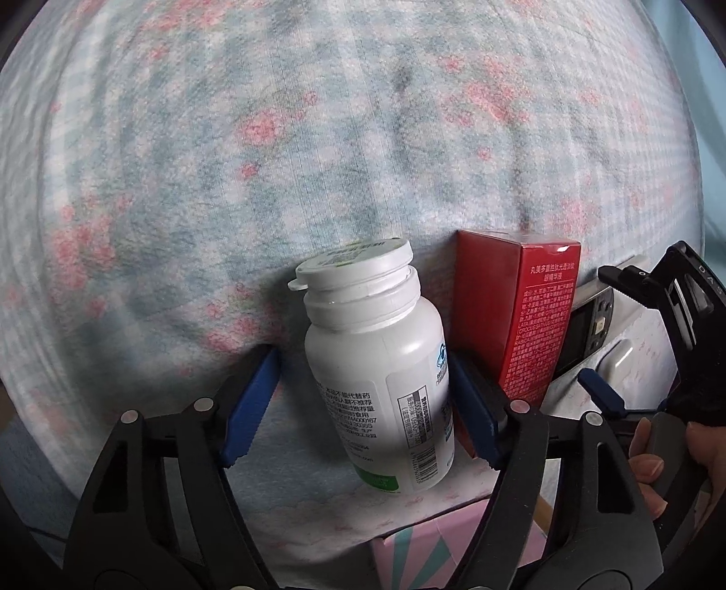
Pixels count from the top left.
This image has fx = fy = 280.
* **the white pill bottle seen at (386,359) distance from viewpoint:** 7 centimeters
* **sensor-to-remote seen at (586,336) distance:** 13 centimeters
* **distance camera to the floral blue cloth seen at (272,182):** 9 centimeters
* **the red box seen at (513,313) depth estimate:** 8 centimeters
